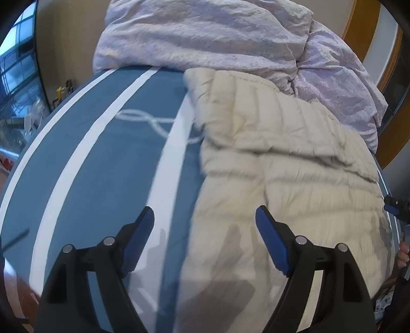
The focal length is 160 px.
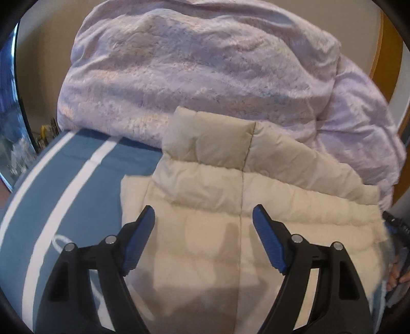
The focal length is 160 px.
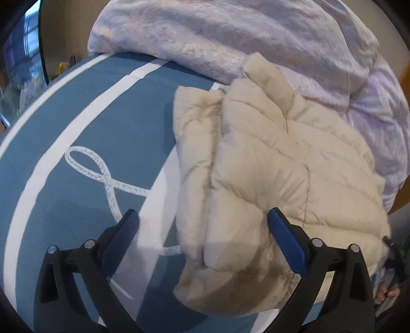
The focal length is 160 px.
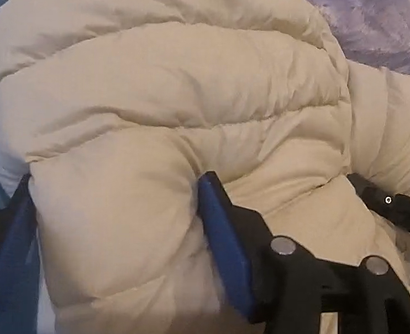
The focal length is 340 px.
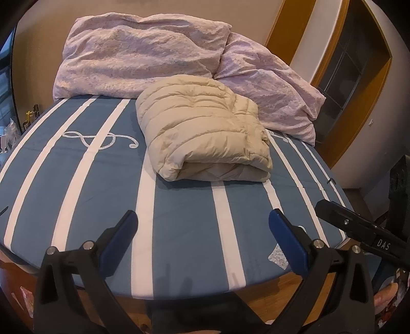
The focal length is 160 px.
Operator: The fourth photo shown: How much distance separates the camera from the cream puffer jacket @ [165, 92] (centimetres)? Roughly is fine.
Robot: 12
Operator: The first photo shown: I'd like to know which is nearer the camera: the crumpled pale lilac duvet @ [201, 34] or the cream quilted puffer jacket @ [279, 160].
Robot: cream quilted puffer jacket
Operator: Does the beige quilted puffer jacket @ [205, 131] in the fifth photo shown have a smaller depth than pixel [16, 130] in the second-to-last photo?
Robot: No
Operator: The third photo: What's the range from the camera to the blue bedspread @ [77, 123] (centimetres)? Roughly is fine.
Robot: 14
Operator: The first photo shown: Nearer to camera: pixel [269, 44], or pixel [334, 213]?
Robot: pixel [334, 213]
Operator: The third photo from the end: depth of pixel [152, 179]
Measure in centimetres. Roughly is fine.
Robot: 13
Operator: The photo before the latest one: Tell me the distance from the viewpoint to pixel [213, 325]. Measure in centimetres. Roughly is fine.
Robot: 10
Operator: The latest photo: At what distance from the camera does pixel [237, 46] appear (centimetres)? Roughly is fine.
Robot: 46
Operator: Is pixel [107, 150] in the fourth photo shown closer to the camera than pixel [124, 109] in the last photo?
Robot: Yes
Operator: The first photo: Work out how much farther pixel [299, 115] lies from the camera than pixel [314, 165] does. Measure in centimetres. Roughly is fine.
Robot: 4
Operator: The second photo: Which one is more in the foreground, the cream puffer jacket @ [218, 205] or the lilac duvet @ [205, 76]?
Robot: cream puffer jacket
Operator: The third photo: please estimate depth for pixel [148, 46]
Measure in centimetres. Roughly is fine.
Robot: 21
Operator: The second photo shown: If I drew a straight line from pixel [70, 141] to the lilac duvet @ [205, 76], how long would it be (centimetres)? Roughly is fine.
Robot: 31
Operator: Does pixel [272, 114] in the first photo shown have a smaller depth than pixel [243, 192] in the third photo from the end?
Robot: No
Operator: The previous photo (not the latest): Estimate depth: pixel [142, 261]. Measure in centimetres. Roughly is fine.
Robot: 10
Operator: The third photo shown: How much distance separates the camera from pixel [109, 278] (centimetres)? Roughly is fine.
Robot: 8
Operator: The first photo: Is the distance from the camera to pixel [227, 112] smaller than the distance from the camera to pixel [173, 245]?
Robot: No
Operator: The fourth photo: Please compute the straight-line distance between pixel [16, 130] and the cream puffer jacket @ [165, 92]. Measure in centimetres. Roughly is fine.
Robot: 6
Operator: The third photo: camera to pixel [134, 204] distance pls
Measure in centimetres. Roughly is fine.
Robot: 12
